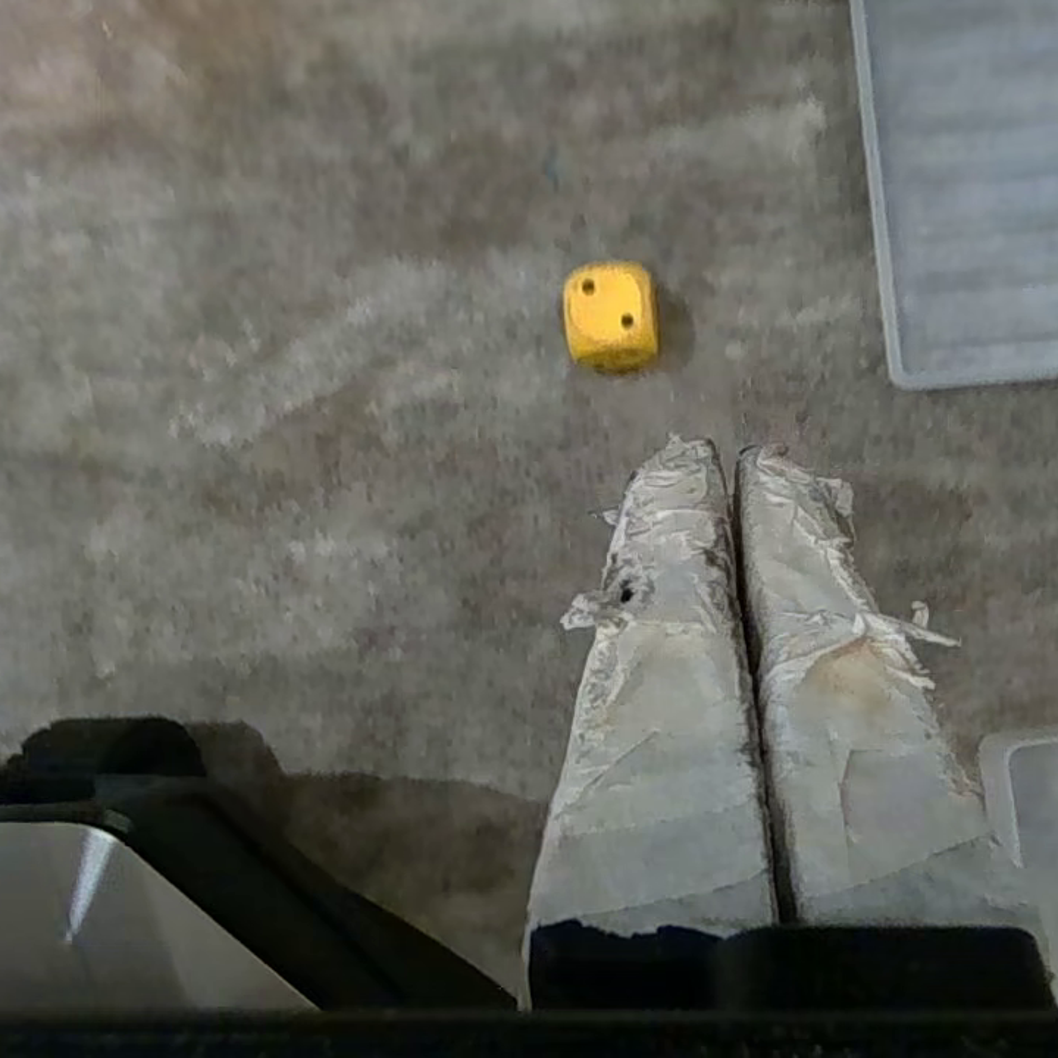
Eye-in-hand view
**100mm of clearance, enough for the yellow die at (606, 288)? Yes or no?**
Yes

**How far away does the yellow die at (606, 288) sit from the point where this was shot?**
Approx. 547mm

